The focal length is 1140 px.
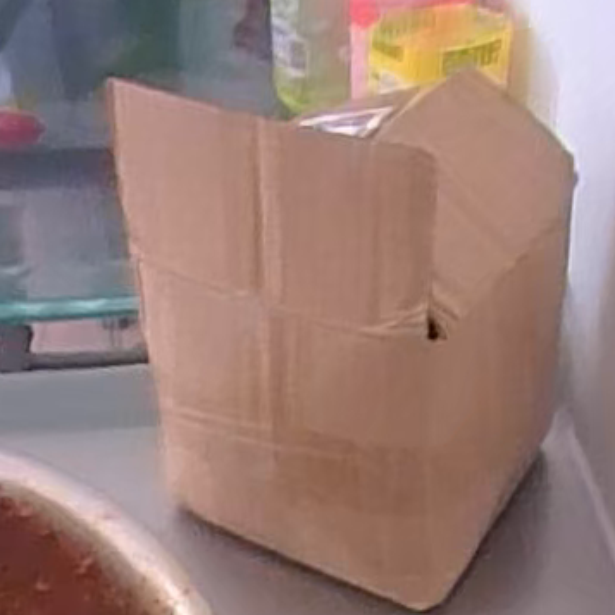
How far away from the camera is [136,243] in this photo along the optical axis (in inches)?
22.38

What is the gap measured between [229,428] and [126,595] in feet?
0.548

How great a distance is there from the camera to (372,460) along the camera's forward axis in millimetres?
553

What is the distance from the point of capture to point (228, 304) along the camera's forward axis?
0.544 metres

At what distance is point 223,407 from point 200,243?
0.092 metres

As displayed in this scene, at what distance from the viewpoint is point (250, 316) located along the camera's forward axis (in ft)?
1.761

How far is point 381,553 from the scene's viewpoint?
58.8 cm

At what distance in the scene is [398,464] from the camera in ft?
1.806

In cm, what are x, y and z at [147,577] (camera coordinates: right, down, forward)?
(-5.8, 9.8, 41.3)

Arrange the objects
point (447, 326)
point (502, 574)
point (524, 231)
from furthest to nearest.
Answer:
1. point (502, 574)
2. point (524, 231)
3. point (447, 326)

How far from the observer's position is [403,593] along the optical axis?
59.5 cm

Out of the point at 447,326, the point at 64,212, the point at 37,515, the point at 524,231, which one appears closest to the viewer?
the point at 37,515

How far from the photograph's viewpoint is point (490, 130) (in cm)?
58.9

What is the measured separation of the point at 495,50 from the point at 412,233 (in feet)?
1.203

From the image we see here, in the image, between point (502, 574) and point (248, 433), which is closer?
point (248, 433)

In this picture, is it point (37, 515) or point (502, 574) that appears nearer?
point (37, 515)

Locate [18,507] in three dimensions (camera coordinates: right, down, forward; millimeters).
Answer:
(-116, 80, 460)

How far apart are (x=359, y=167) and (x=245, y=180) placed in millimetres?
65

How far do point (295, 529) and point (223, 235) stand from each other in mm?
177

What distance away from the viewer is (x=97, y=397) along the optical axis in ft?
2.589

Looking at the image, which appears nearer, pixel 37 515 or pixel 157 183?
pixel 37 515

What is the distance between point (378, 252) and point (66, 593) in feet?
0.633

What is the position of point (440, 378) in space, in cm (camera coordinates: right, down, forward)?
(6.0, 3.2, 51.5)
